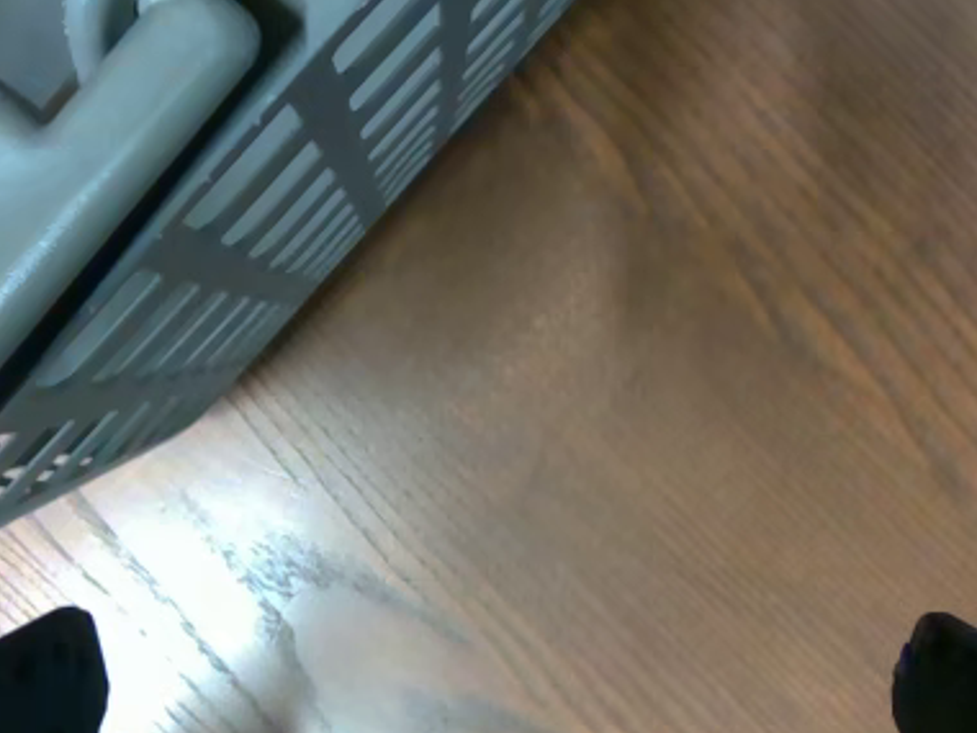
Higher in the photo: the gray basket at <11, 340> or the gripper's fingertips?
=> the gray basket at <11, 340>
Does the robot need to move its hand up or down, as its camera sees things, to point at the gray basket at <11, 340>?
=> up
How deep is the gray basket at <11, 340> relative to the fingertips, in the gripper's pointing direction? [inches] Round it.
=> 1 inch
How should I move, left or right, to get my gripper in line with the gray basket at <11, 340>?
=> left
